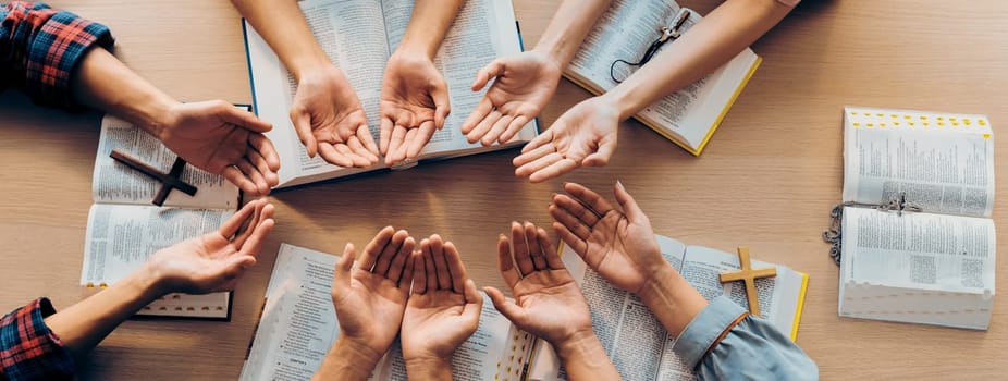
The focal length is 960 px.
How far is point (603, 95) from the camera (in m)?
1.308
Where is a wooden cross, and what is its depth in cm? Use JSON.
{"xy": [160, 176], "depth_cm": 129.9}
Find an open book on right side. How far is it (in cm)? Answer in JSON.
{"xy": [921, 237], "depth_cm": 130.4}
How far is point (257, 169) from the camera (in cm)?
127.5
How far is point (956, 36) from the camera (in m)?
1.356
